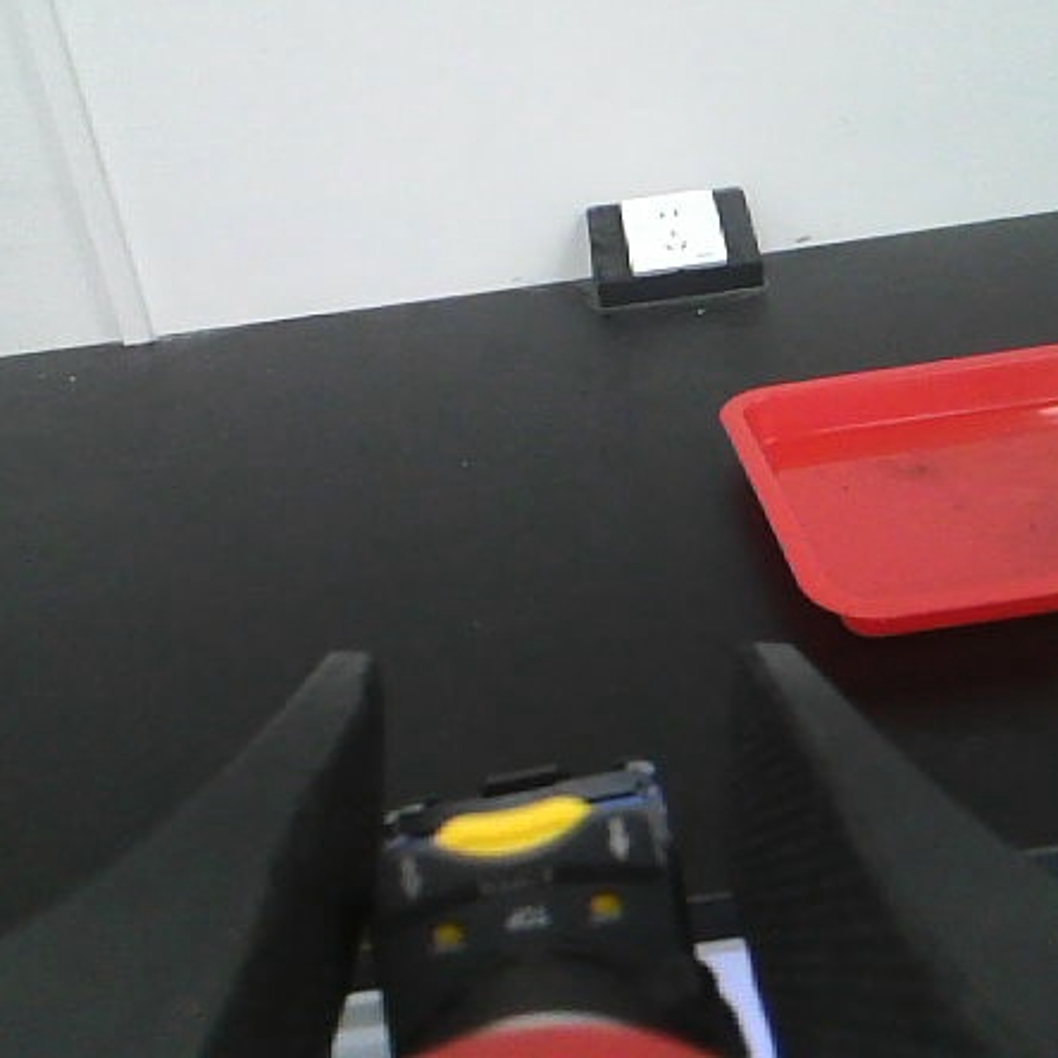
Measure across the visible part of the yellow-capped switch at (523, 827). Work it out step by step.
Actual size ≈ 1.3 cm
Edges: (438, 845), (588, 814)
Size in the image = sqrt((588 - 438)^2 + (845 - 814)^2) = 153 px
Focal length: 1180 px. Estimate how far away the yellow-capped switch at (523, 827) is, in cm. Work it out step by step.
Depth = focal length * actual size / size in the image = 1180 * 1.3 / 153 = 10.0 cm
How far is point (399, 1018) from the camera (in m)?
0.10
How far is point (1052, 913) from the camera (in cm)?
7.5
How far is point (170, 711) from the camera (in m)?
0.60
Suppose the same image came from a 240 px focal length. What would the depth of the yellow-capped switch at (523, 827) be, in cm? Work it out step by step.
Depth = focal length * actual size / size in the image = 240 * 1.3 / 153 = 2.0 cm
